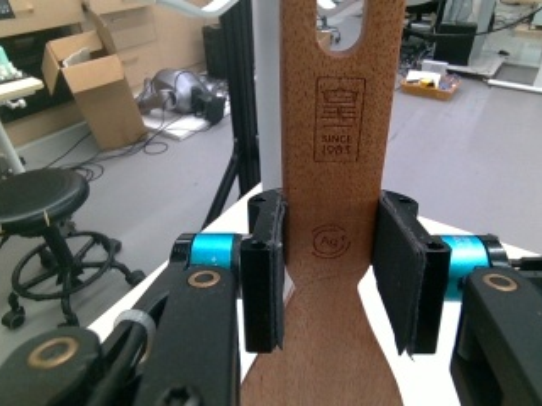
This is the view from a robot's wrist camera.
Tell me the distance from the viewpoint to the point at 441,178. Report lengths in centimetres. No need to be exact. about 191 centimetres
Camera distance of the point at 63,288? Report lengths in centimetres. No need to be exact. about 126 centimetres
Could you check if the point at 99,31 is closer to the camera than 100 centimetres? no
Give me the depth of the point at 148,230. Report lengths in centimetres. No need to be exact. about 165 centimetres
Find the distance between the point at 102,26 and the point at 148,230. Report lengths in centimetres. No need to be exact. about 126 centimetres
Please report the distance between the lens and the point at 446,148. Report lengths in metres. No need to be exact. about 2.16 metres
